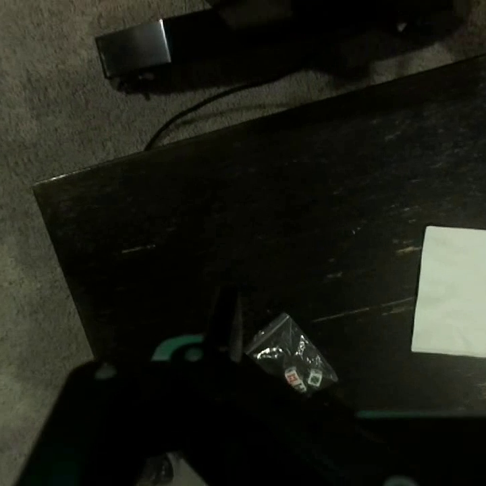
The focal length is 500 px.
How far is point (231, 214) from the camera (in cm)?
64.5
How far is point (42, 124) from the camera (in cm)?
110.4
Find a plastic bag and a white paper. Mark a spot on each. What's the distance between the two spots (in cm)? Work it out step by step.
Plastic bag: at (281, 348), depth ≈ 66.0 cm
White paper: at (476, 260), depth ≈ 61.0 cm
Difference across the image ≈ 26.8 cm
Depth difference = 66.0 - 61.0 = 5.0 cm
Straight-line distance = sqrt(difference across the image^2 + depth difference^2) = sqrt(26.8^2 + 5.0^2) = 27.3 cm
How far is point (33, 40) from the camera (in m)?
1.056
